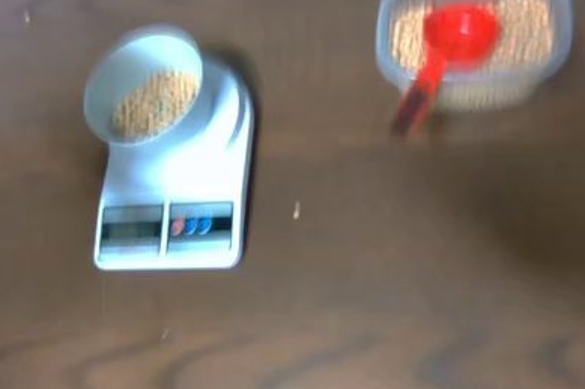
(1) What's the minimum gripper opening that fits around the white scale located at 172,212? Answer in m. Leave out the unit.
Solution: 0.142
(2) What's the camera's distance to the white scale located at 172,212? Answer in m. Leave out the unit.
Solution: 0.472
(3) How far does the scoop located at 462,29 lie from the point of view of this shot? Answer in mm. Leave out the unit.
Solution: 419
